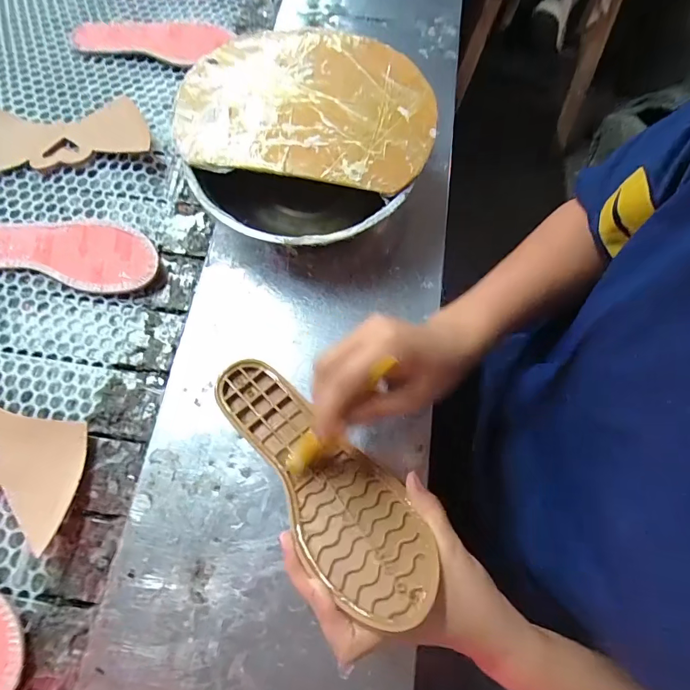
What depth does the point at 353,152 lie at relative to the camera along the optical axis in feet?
1.263

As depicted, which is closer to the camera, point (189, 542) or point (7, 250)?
point (189, 542)

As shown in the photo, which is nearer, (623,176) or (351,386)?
(351,386)

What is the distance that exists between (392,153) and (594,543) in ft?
1.116

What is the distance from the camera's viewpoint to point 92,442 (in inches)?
15.16

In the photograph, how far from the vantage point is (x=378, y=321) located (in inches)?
11.09

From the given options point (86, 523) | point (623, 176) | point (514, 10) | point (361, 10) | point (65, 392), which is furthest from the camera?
point (514, 10)

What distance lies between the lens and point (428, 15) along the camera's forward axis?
555 mm

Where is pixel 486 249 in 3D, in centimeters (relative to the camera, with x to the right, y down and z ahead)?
(67.5, -45.4, 203.8)

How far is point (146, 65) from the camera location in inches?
21.71

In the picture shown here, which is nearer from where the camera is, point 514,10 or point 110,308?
point 110,308

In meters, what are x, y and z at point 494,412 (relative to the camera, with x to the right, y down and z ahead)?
(0.147, 0.066, 0.420)

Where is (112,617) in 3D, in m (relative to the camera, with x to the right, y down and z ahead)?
(-0.172, 0.201, 0.315)

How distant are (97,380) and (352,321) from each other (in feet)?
0.816

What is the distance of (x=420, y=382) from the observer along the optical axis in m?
0.283

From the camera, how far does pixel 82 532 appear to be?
362 millimetres

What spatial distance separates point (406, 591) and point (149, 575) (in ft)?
0.653

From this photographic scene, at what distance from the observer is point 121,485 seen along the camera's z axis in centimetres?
37.5

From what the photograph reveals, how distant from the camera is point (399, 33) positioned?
1.808ft

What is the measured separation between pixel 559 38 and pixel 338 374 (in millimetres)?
1521

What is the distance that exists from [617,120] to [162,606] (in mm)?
1617

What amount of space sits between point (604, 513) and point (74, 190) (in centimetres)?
58.4

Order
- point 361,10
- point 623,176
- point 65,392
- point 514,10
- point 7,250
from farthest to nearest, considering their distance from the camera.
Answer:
point 514,10
point 361,10
point 7,250
point 65,392
point 623,176
